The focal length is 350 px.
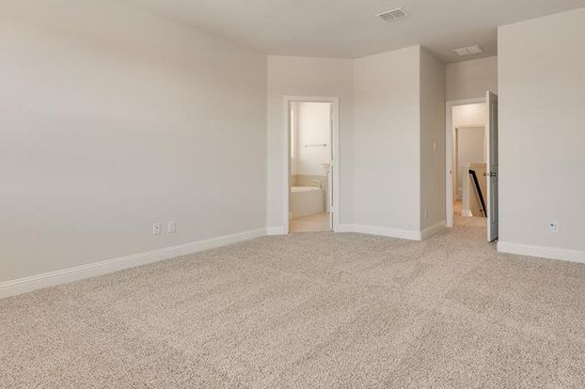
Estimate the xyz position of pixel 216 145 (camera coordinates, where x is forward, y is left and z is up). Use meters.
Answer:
(4.36, 0.91, 0.63)

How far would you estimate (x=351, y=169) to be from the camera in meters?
5.18

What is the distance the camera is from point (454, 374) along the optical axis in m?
1.72

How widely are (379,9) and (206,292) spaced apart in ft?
10.2

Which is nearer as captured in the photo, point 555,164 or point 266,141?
point 555,164

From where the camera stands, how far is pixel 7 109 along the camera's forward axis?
2.83m

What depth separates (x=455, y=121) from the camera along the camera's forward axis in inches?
312

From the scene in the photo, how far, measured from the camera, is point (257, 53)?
15.6 feet

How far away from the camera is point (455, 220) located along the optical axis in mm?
5924

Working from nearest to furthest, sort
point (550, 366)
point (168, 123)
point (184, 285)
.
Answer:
point (550, 366), point (184, 285), point (168, 123)

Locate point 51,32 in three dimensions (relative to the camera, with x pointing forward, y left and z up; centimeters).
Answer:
(298, 201, 138)

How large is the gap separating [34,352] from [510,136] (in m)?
4.41

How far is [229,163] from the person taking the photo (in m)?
4.53

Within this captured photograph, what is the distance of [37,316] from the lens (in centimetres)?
260

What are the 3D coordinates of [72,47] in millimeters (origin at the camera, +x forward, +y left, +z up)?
(3113, 1909, 1305)

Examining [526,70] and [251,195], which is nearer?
[526,70]

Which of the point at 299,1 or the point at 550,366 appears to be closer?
the point at 550,366

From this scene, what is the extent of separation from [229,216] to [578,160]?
3941 mm

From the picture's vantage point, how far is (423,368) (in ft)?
5.83

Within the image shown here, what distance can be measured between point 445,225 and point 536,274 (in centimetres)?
229

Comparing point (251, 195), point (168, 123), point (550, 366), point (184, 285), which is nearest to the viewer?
point (550, 366)

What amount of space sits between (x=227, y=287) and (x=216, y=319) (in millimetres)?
588

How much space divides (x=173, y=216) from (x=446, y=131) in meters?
4.14
